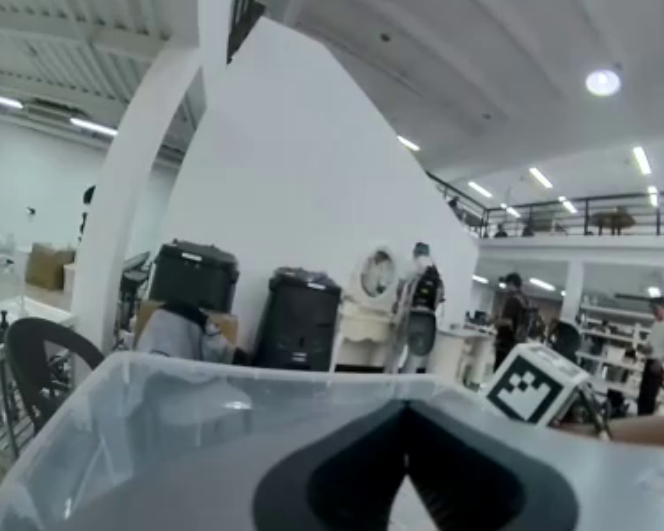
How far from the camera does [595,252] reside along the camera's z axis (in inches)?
123.88

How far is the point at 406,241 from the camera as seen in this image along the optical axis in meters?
3.267

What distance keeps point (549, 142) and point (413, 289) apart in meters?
5.602

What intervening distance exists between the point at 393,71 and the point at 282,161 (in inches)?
185.99

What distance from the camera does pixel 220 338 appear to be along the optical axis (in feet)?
4.542

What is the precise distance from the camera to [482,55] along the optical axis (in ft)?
13.090

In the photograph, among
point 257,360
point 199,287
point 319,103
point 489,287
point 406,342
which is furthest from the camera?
point 489,287

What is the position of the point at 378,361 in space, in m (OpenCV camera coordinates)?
(0.485, 1.086, 2.859)

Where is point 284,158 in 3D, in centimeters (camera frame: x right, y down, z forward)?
(-50.9, -107.6, 266.5)

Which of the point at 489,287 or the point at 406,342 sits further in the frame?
the point at 489,287

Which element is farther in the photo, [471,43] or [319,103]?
[471,43]

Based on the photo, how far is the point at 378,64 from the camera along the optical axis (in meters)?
5.212

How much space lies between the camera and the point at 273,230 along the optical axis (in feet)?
8.767

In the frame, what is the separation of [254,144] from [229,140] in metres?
0.239

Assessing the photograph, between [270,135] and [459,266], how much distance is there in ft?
10.029

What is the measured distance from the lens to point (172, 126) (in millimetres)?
3455

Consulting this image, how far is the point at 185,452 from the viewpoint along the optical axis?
358 millimetres

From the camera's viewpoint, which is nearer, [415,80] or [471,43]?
[471,43]

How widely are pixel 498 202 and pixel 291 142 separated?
8.363m

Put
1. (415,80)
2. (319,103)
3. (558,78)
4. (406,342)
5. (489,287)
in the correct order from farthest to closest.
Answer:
(489,287)
(415,80)
(558,78)
(319,103)
(406,342)

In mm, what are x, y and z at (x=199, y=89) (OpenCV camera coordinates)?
(-1220, -1498, 2072)

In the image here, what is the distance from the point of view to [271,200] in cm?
264.8

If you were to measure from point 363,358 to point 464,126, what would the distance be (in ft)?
21.948
